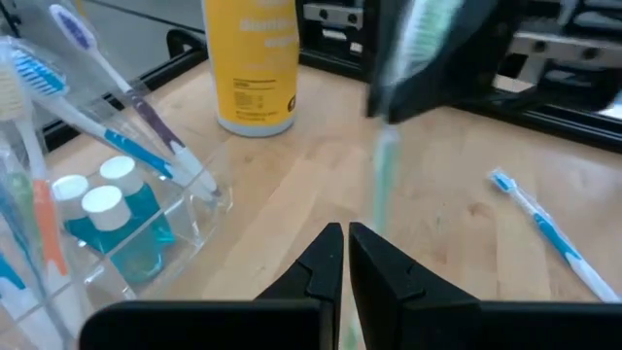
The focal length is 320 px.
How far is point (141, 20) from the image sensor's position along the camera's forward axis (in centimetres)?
273.1

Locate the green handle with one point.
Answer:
(386, 185)

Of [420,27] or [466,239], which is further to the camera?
[466,239]

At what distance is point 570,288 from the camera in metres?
0.284

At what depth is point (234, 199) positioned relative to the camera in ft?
1.069

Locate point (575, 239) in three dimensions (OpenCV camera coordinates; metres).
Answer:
(0.275, 0.064, 0.327)

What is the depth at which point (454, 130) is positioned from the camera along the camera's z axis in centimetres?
45.2

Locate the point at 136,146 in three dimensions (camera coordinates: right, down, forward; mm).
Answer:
(-129, -23, 229)

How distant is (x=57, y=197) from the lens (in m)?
0.195

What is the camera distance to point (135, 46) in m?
2.381

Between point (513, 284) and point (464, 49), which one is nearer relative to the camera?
point (464, 49)

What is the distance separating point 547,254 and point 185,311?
37.3 cm

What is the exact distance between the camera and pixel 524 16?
0.146 meters

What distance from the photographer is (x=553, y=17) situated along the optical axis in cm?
14.9

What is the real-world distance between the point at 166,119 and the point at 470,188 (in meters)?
0.392

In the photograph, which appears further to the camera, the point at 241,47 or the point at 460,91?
the point at 241,47

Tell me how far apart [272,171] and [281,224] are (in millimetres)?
75

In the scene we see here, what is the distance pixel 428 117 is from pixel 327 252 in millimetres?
440
